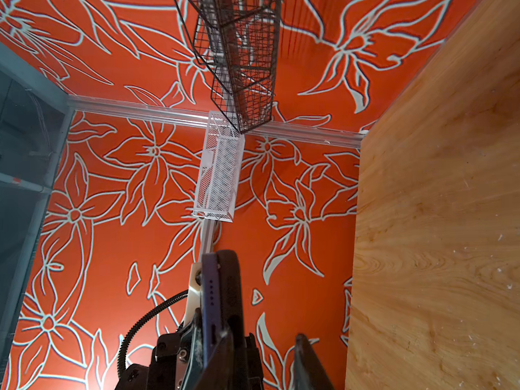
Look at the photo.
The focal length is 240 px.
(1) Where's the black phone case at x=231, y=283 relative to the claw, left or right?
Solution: Left
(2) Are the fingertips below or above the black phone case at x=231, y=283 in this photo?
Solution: Below
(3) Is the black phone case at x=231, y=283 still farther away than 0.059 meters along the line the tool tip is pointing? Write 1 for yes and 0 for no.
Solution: 0
